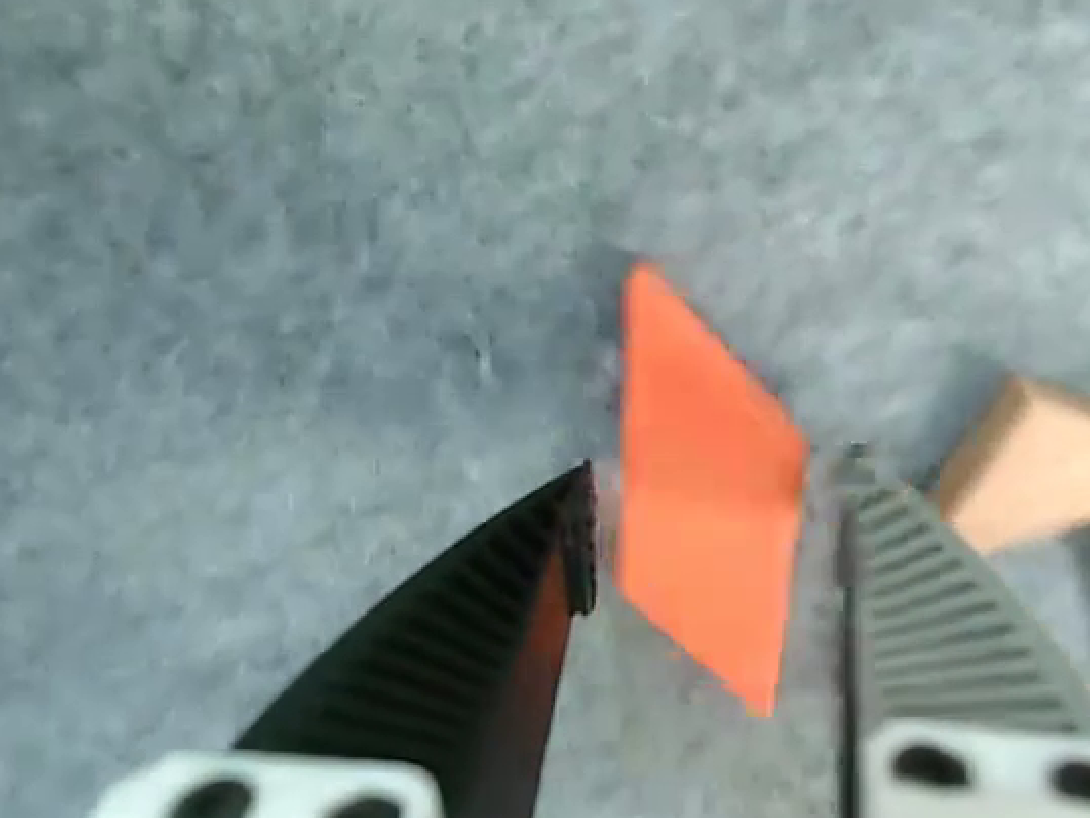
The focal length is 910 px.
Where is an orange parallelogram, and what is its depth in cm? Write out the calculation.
Location: (699, 482)
Edges: (621, 489), (804, 486)
Size in the image = √((804 - 621)² + (489 - 486)²) = 183 px
Physical size ≈ 2.6 cm
Distance from the camera = focal length · physical size / size in the image = 910 · 2.6 / 183 = 12.9 cm
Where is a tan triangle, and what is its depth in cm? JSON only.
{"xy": [1054, 462], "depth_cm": 12.4}
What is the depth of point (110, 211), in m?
0.117
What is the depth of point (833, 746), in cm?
16.0
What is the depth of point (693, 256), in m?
0.119
